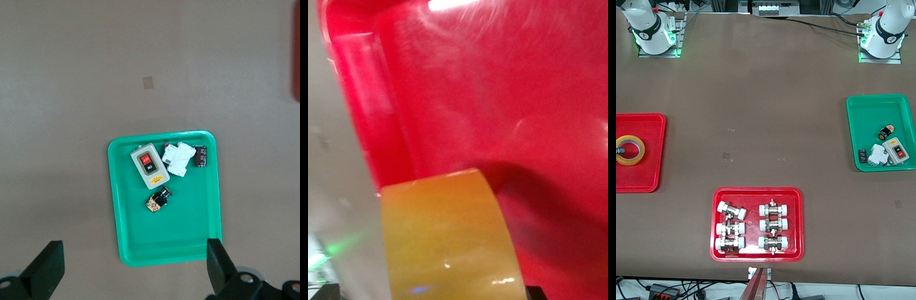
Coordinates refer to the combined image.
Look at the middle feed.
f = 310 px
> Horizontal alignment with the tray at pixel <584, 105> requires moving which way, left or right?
I'm going with right.
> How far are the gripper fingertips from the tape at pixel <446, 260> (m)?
Something like 0.054 m.
